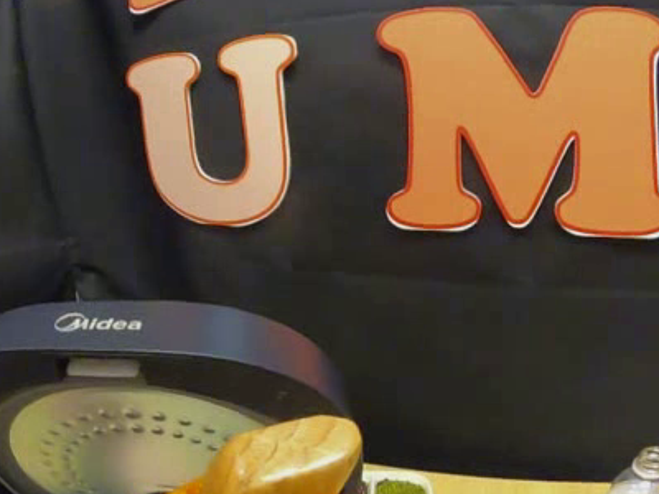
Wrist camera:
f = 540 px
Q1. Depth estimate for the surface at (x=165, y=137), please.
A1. 0.842 meters.

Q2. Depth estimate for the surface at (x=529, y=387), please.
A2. 0.660 meters.

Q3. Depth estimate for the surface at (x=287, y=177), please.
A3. 0.762 meters.

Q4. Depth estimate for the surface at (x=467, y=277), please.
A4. 0.671 meters.

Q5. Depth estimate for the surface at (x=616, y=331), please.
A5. 0.604 meters.

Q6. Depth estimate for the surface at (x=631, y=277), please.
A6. 0.588 meters.

